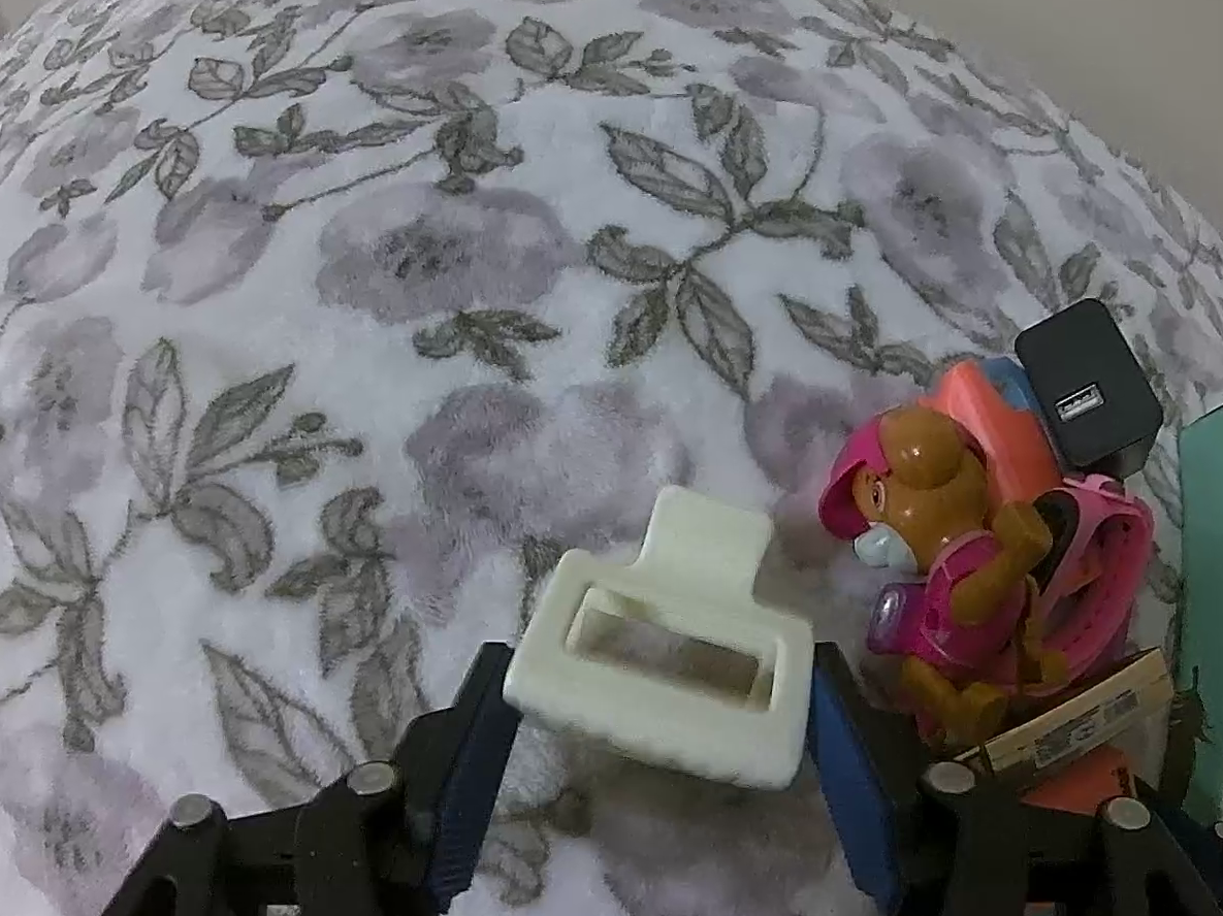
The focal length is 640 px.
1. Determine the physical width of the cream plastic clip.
~5.1 centimetres.
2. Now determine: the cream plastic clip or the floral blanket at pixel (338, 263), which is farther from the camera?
The floral blanket.
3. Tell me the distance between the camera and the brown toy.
~12.8 centimetres.
